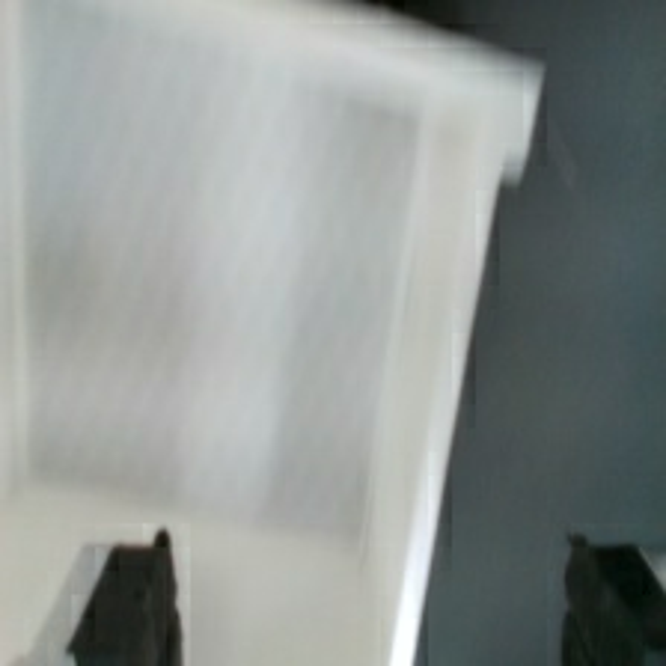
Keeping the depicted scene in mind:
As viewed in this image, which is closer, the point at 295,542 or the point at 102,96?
the point at 102,96

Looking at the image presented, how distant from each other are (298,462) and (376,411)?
0.025 m

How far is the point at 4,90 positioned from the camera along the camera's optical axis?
0.379 ft

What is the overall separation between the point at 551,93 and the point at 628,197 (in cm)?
2.8

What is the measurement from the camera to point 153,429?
13.6 centimetres

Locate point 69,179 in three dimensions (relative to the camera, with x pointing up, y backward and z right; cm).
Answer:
(2.1, -12.1, -6.9)

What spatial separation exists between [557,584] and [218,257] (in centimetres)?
11.8

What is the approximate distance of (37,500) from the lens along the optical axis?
138 mm

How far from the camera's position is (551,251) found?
0.420ft

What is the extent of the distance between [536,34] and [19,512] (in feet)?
0.521

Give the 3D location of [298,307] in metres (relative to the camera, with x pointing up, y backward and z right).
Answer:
(0.003, -0.130, -0.011)

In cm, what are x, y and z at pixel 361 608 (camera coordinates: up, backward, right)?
(-4.7, -14.1, 0.7)

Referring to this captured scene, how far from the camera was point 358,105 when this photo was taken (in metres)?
0.119

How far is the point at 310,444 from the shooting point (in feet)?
0.457

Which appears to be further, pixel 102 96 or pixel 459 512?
pixel 459 512

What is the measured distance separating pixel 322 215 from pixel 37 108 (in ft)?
0.238

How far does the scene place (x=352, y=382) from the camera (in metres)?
0.136

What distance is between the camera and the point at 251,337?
0.432 feet

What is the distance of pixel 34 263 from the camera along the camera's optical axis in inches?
4.92

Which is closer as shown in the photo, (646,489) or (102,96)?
(102,96)

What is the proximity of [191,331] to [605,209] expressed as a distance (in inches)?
4.47
